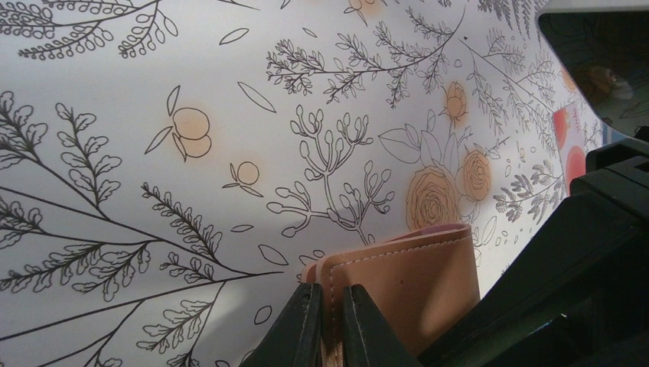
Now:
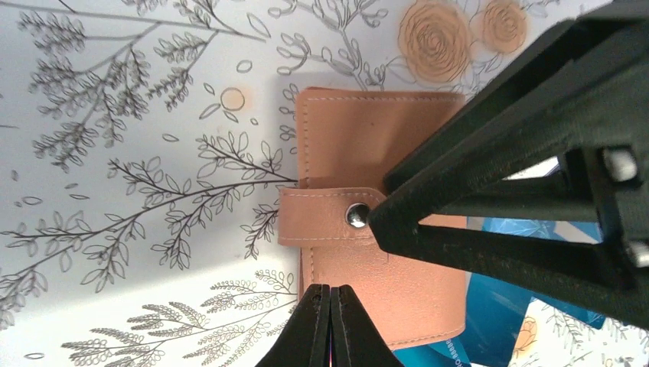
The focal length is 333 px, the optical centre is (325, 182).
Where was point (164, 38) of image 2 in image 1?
[154, 319]
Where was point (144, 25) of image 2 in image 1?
[120, 312]
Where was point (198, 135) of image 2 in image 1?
out of view
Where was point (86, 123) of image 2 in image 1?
out of view
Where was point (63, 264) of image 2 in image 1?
out of view
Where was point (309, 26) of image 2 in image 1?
[327, 235]
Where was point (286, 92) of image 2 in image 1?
hidden
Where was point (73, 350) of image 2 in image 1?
out of view
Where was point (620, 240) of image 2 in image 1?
on the gripper
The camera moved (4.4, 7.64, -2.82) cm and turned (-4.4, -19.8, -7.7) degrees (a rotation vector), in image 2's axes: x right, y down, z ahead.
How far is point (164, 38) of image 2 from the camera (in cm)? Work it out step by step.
In image 1: (154, 319)
Lens distortion: small
Corrected for the turn = (154, 319) rotated by (4.4, 19.8, 7.7) degrees = (271, 263)
Disparity in y = 263 − 38 = 225 px
Pixels from centre = 263 − 182 = 81 px
Depth = (focal length × move down − pixels from centre × move ahead) / disparity = (333 × 7.64 − 81 × (-2.82)) / 225 = (2544.12 − (-228.42)) / 225 = 2772.54 / 225 = 12.3 cm
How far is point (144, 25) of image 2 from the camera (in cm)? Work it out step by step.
In image 1: (120, 312)
Lens distortion: small
Corrected for the turn = (120, 312) rotated by (4.4, 19.8, 7.7) degrees = (247, 251)
Disparity in y = 251 − 25 = 226 px
Pixels from centre = 251 − 182 = 69 px
Depth = (focal length × move down − pixels from centre × move ahead) / disparity = (333 × 7.64 − 69 × (-2.82)) / 226 = (2544.12 − (-194.58)) / 226 = 2738.7 / 226 = 12.1 cm
